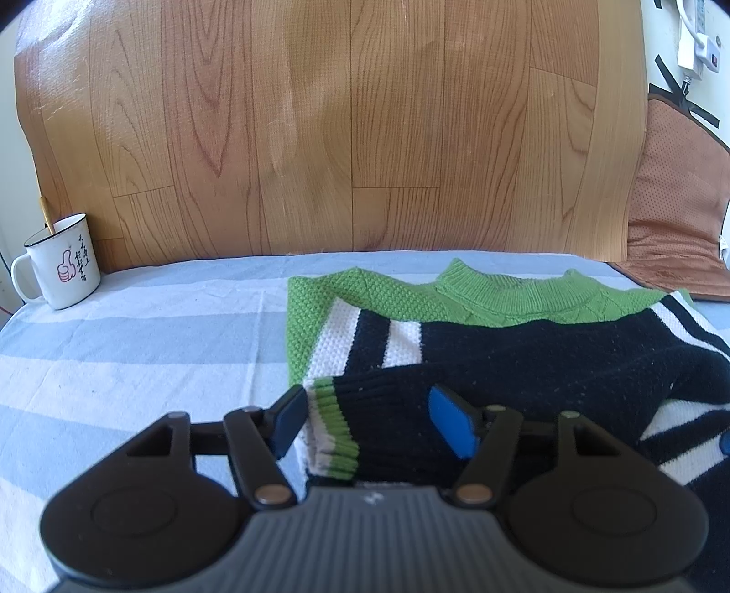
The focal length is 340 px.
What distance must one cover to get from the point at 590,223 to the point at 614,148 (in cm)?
10.2

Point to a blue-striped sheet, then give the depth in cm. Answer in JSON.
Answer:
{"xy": [137, 347], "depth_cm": 21.5}

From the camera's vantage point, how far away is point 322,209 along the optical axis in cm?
32.1

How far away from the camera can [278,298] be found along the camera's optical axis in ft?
0.90

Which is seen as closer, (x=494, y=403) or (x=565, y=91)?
(x=494, y=403)

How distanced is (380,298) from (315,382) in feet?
0.30

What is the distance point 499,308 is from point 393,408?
0.13 metres

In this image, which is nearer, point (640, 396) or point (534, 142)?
point (640, 396)

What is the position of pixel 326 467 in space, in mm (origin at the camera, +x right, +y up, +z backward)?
(-18, -60, -122)

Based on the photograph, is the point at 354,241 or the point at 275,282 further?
the point at 354,241

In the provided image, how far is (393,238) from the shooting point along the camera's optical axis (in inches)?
13.77

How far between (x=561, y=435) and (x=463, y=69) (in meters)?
0.31

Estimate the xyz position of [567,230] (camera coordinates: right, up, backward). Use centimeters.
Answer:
(23.7, 10.0, -35.7)

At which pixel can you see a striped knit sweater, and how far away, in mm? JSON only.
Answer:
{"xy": [525, 361], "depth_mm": 179}

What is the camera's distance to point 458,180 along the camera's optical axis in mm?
317

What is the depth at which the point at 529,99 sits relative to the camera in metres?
0.27

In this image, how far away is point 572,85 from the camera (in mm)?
250

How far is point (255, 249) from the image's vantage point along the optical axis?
33.7 centimetres

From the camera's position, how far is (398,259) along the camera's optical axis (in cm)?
33.6
